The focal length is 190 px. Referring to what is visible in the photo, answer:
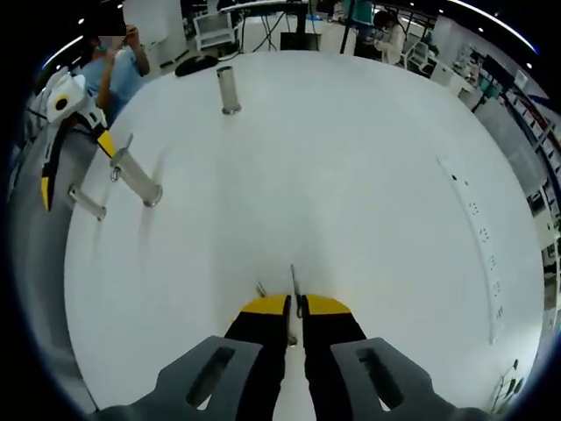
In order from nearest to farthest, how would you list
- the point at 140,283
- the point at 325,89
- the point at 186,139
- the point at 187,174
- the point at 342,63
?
the point at 140,283 → the point at 187,174 → the point at 186,139 → the point at 325,89 → the point at 342,63

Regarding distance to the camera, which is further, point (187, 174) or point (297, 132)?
point (297, 132)

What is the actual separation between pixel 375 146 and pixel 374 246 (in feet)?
0.403

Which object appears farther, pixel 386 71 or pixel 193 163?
pixel 386 71

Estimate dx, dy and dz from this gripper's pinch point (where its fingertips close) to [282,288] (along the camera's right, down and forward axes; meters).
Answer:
(-0.009, -0.009, -0.002)

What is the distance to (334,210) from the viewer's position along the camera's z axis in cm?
15.2

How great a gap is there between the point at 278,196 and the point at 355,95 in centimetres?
23.8

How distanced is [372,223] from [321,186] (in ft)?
0.182

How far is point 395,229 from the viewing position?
0.482 ft

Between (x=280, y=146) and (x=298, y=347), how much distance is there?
18.1 cm

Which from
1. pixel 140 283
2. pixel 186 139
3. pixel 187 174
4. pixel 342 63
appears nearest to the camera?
pixel 140 283

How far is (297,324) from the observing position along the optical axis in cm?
11.3

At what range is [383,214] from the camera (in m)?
0.153

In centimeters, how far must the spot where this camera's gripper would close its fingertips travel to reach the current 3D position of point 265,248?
4.4

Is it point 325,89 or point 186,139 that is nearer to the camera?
point 186,139

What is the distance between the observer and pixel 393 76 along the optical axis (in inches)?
13.43

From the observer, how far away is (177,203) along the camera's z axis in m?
0.149

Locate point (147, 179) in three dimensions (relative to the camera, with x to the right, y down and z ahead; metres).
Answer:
(-0.129, -0.031, 0.131)

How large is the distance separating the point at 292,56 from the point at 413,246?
0.475 metres

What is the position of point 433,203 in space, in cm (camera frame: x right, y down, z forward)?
(16.1, -1.2, 16.3)

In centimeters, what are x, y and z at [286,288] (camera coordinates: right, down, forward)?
(-0.2, 5.3, 12.4)

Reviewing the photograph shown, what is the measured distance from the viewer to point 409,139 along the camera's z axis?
0.208 m

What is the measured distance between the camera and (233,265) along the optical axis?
0.423 ft

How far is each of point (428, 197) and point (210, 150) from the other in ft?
0.802

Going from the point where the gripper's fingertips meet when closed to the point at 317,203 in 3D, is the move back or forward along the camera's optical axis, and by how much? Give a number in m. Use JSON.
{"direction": "forward", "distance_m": 0.029}

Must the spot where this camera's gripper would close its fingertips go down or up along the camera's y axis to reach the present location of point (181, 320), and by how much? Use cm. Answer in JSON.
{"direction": "down", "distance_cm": 1.9}

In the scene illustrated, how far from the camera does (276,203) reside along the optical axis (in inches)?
6.02
